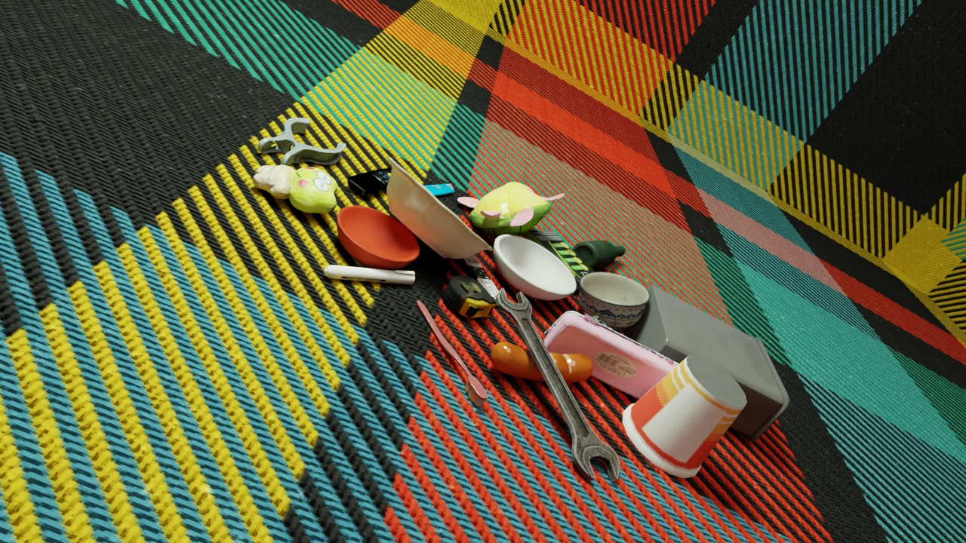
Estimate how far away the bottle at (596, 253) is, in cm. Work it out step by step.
Edge pixels: (574, 251), (625, 249)
Actual size: about 9.9 cm
Size in the image = sqrt((625 - 574)^2 + (251 - 249)^2) = 51 px
Focal length: about 690 px
Depth = focal length * actual size / size in the image = 690 * 9.9 / 51 = 133.9 cm
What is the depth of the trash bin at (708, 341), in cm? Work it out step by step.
Edge pixels: (647, 288), (784, 409)
Actual size: about 29.6 cm
Size in the image = sqrt((784 - 647)^2 + (409 - 288)^2) = 183 px
Depth = focal length * actual size / size in the image = 690 * 29.6 / 183 = 111.6 cm
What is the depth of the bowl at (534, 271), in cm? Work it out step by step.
Edge pixels: (494, 238), (573, 293)
Actual size: about 15.3 cm
Size in the image = sqrt((573 - 494)^2 + (293 - 238)^2) = 96 px
Depth = focal length * actual size / size in the image = 690 * 15.3 / 96 = 110.0 cm
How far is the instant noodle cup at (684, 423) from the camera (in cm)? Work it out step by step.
Edge pixels: (717, 365), (649, 460)
Actual size: about 15.7 cm
Size in the image = sqrt((717 - 649)^2 + (460 - 365)^2) = 117 px
Depth = focal length * actual size / size in the image = 690 * 15.7 / 117 = 92.6 cm
